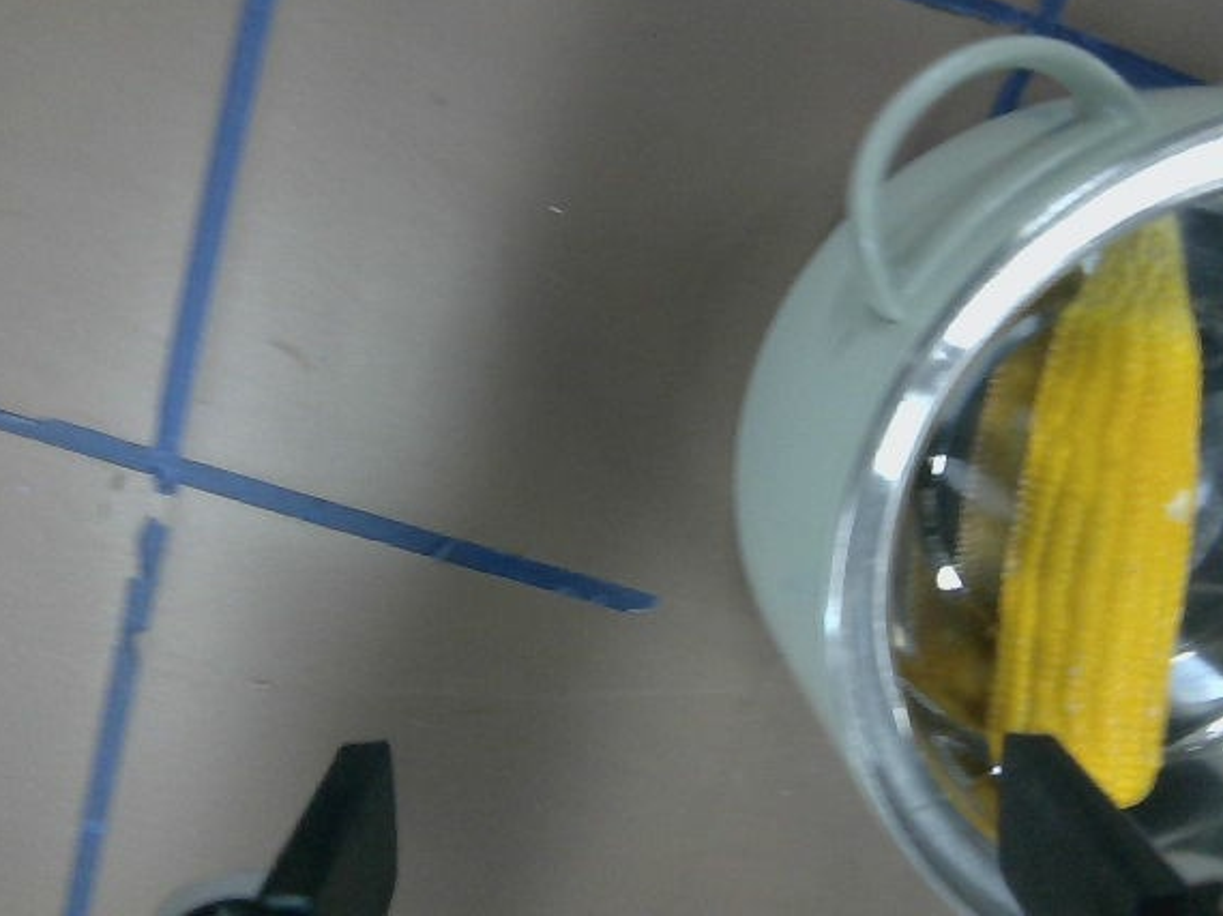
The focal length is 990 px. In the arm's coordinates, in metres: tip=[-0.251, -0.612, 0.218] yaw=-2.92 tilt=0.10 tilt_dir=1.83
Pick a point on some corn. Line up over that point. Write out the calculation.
Corn: at (1099, 545)
Going straight down, the gripper lands at: (641, 437)
Gap right in the picture ≈ 0.136 m
Gap up in the picture ≈ -0.015 m
Picture right, in the arm's axes = (cos(yaw), sin(yaw)) = (cos(-2.92), sin(-2.92)) = (-0.976, -0.220)
Picture up, in the arm's axes = (-sin(yaw), cos(yaw)) = (0.220, -0.976)
Move = gap right · picture right + gap up · picture up = 0.136 · (-0.976, -0.220) + (-0.015) · (0.220, -0.976) = (-0.136, -0.015) m
Goal = tip + move = (-0.251, -0.612) + (-0.136, -0.015) = (-0.387, -0.627) m
Distance to move = √((-0.136)² + (-0.015)²) = 0.137 m
Lined up already (within 0.02 m)? 0.137 ≥ 0.02, so no
